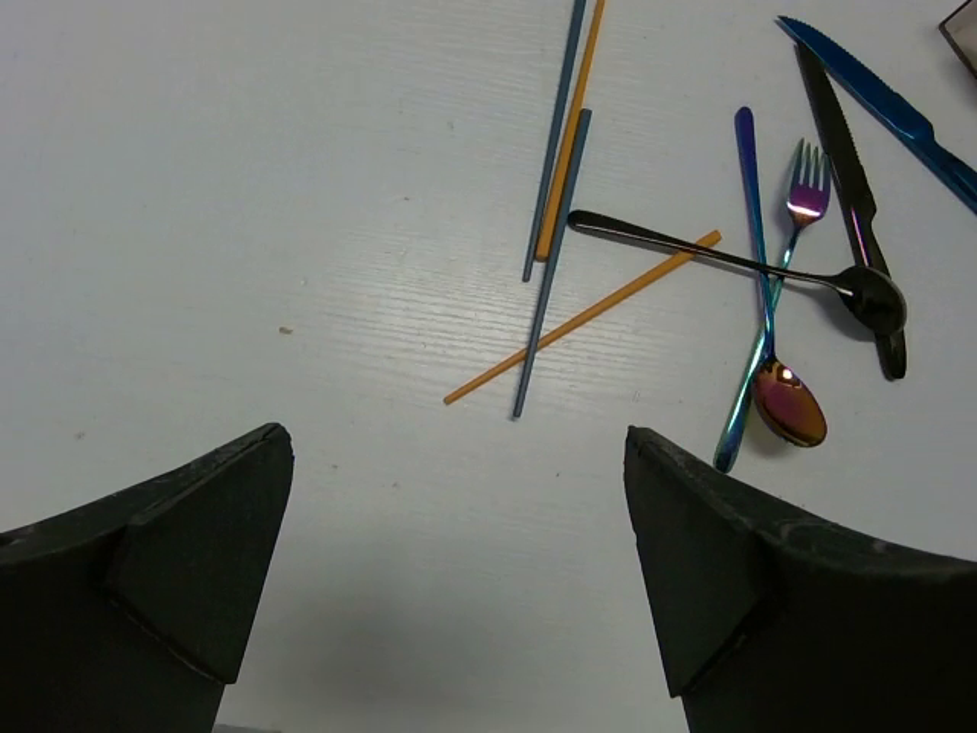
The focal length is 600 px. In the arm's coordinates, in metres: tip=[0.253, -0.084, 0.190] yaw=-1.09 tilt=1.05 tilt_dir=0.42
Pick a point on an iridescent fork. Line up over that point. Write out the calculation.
Iridescent fork: at (809, 197)
Going straight down, the gripper lands at: (432, 455)
Gap right in the image ≈ 0.215 m
Gap up in the image ≈ 0.149 m
Image right, in the arm's axes = (cos(yaw), sin(yaw)) = (cos(-1.09), sin(-1.09)) = (0.462, -0.887)
Image up, in the arm's axes = (-sin(yaw), cos(yaw)) = (0.887, 0.462)
Move = gap right × image right + gap up × image up = 0.215 × (0.462, -0.887) + 0.149 × (0.887, 0.462) = (0.231, -0.122) m
New position = tip + move = (0.253, -0.084) + (0.231, -0.122) = (0.484, -0.206) m
Distance to move = √(0.231² + (-0.122)²) = 0.261 m
Lined up to begin with (within 0.02 m)? 0.261 ≥ 0.02, so no
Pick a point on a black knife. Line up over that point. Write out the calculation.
Black knife: at (857, 199)
Going straight down, the gripper lands at: (432, 455)
Gap right in the image ≈ 0.254 m
Gap up in the image ≈ 0.156 m
Image right, in the arm's axes = (cos(yaw), sin(yaw)) = (cos(-1.09), sin(-1.09)) = (0.462, -0.887)
Image up, in the arm's axes = (-sin(yaw), cos(yaw)) = (0.887, 0.462)
Move = gap right × image right + gap up × image up = 0.254 × (0.462, -0.887) + 0.156 × (0.887, 0.462) = (0.256, -0.153) m
New position = tip + move = (0.253, -0.084) + (0.256, -0.153) = (0.509, -0.237) m
Distance to move = √(0.256² + (-0.153)²) = 0.298 m
Lined up to begin with (within 0.02 m)? 0.298 ≥ 0.02, so no
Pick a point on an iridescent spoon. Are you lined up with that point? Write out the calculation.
Iridescent spoon: at (788, 408)
Going straight down, the gripper lands at: (432, 455)
Gap right in the image ≈ 0.188 m
Gap up in the image ≈ 0.025 m
Image right, in the arm's axes = (cos(yaw), sin(yaw)) = (cos(-1.09), sin(-1.09)) = (0.462, -0.887)
Image up, in the arm's axes = (-sin(yaw), cos(yaw)) = (0.887, 0.462)
Move = gap right × image right + gap up × image up = 0.188 × (0.462, -0.887) + 0.025 × (0.887, 0.462) = (0.109, -0.155) m
New position = tip + move = (0.253, -0.084) + (0.109, -0.155) = (0.362, -0.239) m
Distance to move = √(0.109² + (-0.155)²) = 0.189 m
Lined up (within 0.02 m)? 0.189 ≥ 0.02, so no
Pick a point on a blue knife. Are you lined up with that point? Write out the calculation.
Blue knife: at (907, 122)
Going straight down, the gripper lands at: (432, 455)
Gap right in the image ≈ 0.292 m
Gap up in the image ≈ 0.207 m
Image right, in the arm's axes = (cos(yaw), sin(yaw)) = (cos(-1.09), sin(-1.09)) = (0.462, -0.887)
Image up, in the arm's axes = (-sin(yaw), cos(yaw)) = (0.887, 0.462)
Move = gap right × image right + gap up × image up = 0.292 × (0.462, -0.887) + 0.207 × (0.887, 0.462) = (0.319, -0.163) m
New position = tip + move = (0.253, -0.084) + (0.319, -0.163) = (0.572, -0.247) m
Distance to move = √(0.319² + (-0.163)²) = 0.358 m
Lined up (within 0.02 m)? 0.358 ≥ 0.02, so no
